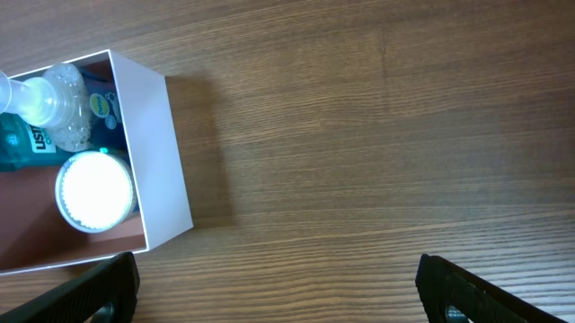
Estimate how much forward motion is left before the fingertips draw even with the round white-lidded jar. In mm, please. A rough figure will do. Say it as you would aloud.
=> One hundred seventy millimetres.
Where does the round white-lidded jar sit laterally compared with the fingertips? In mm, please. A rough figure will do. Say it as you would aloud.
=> Left by one hundred eighty-six millimetres.
